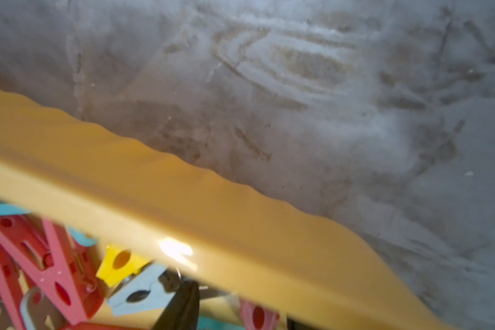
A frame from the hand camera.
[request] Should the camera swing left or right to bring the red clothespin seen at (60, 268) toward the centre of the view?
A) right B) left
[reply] B) left
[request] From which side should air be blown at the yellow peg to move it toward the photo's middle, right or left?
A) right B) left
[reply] B) left
